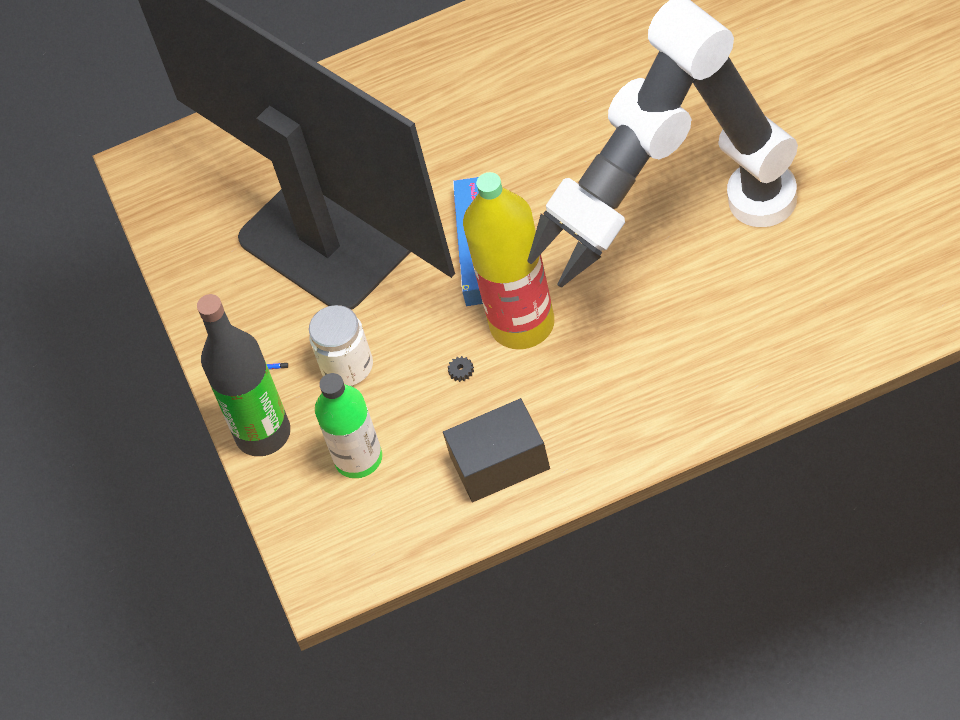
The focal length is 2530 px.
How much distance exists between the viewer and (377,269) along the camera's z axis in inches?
135.07

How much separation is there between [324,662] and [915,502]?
961 mm

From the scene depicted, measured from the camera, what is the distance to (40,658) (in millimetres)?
4046

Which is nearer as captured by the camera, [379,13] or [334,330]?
[334,330]

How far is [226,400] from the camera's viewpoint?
10.486ft

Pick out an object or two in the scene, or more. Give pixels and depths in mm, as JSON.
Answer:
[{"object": "gear", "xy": [461, 365], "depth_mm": 3329}]

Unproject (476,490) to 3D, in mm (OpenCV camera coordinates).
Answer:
(-4, 165, 3202)

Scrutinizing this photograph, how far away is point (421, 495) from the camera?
3.24 meters

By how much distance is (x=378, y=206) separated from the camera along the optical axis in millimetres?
3258

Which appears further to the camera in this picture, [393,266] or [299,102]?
[393,266]

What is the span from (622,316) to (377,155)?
0.43 meters

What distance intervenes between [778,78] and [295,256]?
2.350ft

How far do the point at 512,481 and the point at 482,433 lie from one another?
76 mm

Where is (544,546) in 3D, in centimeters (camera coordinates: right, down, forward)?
(10.3, 29.7, 402.3)

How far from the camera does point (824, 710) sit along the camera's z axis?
3801mm

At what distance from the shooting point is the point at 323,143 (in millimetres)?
3232

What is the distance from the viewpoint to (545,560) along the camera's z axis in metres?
4.01

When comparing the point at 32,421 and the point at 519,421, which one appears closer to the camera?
the point at 519,421
